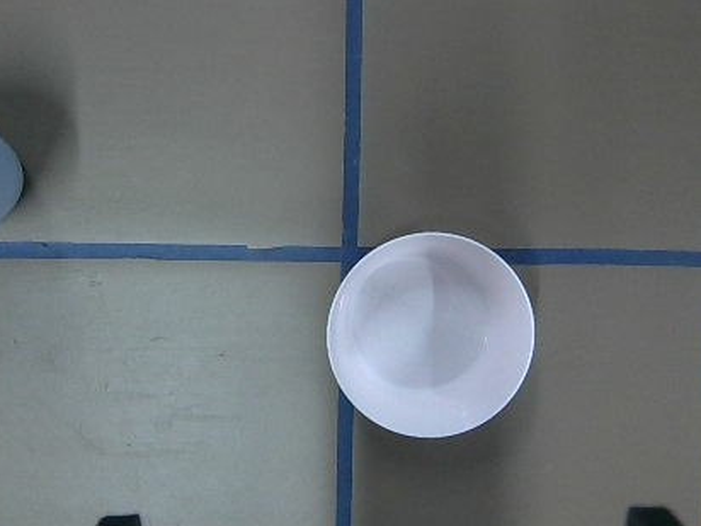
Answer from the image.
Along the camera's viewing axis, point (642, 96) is 49.0 centimetres out.
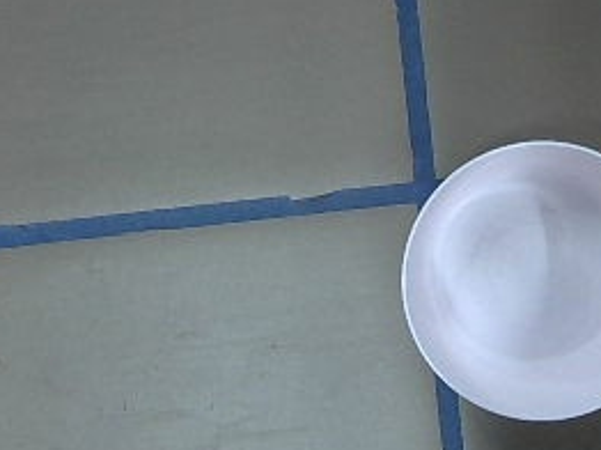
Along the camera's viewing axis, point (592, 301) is 48.4 centimetres out.
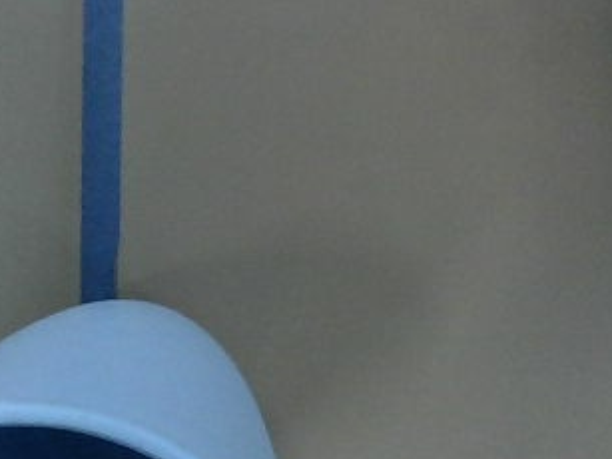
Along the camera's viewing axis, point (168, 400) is 14.4 centimetres out.
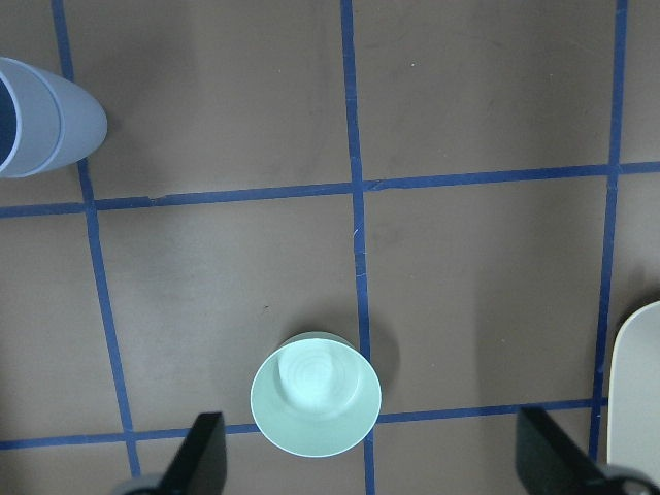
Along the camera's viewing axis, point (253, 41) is 40.8 centimetres out.
